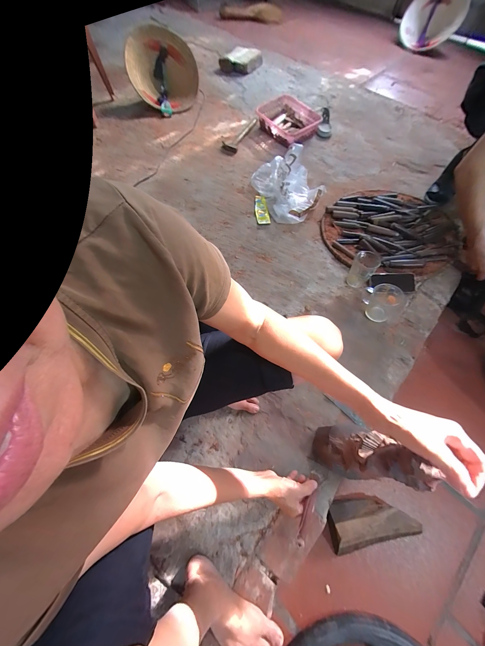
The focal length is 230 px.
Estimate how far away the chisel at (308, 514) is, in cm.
46.9
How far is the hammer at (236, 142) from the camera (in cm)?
113.9
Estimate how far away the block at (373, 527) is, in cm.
60.1
